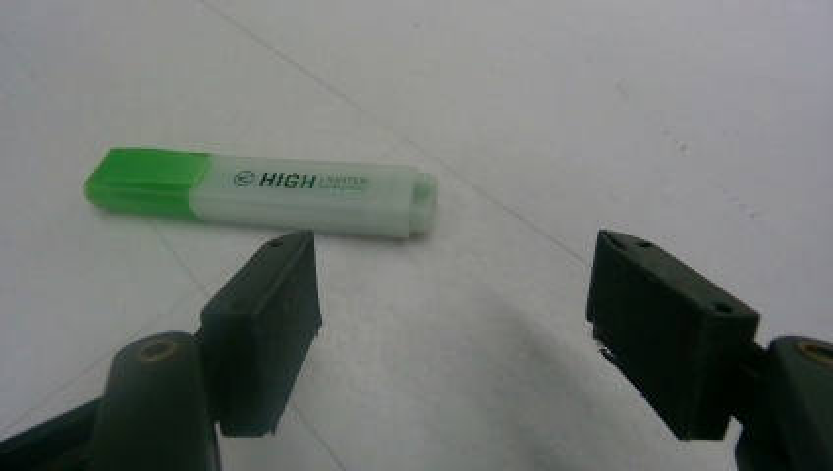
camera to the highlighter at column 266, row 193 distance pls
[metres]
Approximately 0.143 metres.
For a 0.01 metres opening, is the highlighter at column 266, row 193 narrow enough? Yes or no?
no
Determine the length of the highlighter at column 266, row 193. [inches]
It comes to about 4.8 inches.
